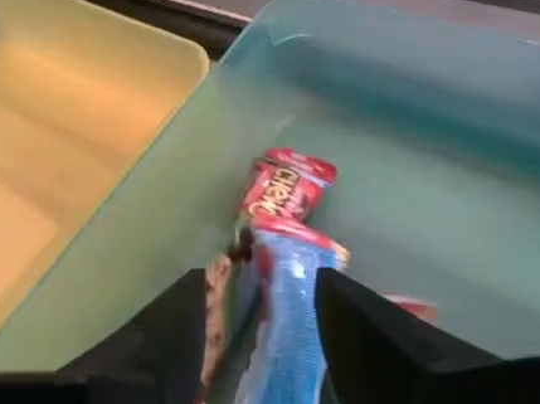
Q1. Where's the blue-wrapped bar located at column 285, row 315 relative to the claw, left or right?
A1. For the blue-wrapped bar located at column 285, row 315, it's right.

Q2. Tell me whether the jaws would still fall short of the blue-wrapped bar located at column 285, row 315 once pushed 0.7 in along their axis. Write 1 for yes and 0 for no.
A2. 1

